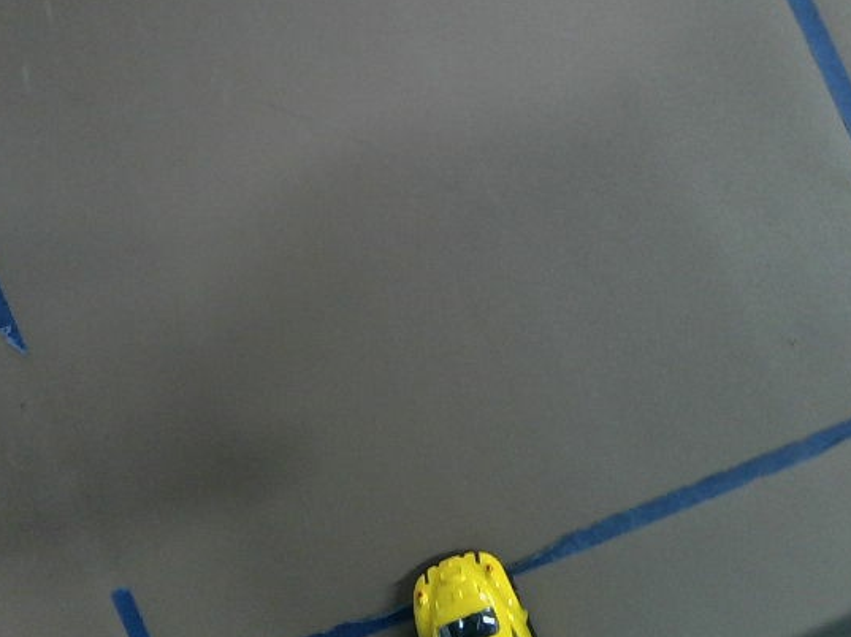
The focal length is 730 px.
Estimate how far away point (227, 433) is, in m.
0.343
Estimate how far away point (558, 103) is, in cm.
33.1
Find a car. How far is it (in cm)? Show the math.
Pixel: (468, 606)
Opposite edges: (414, 600), (518, 600)
Apparent size = 518 - 414 = 104 px
Physical size ≈ 4.5 cm
Distance = focal length * physical size / apparent size = 730 * 4.5 / 104 = 31.6 cm
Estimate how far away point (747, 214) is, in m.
0.326
